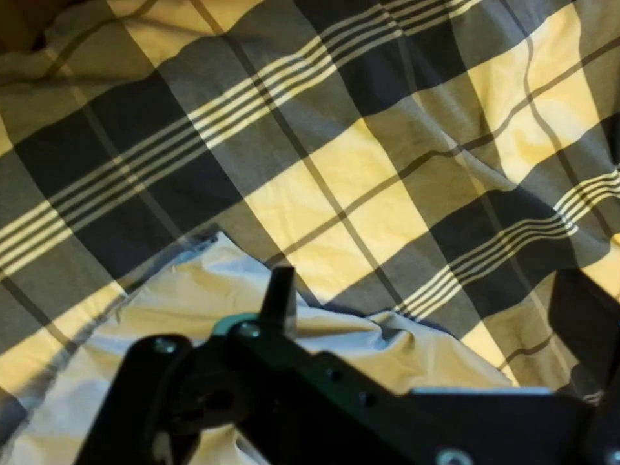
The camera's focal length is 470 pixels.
From this vantage point, how far off is point [579, 434]? Approximately 8.2 cm
Can you measure point [59, 252] to point [579, 434]? Approximately 49.4 cm
which one closer to camera, point [59, 252] or point [569, 377]? Point [59, 252]
Give me the depth of point [252, 80]. Approximately 47.7 cm
Is point [227, 197] less than 80 cm away from where the picture was taken? Reply YES or NO. YES
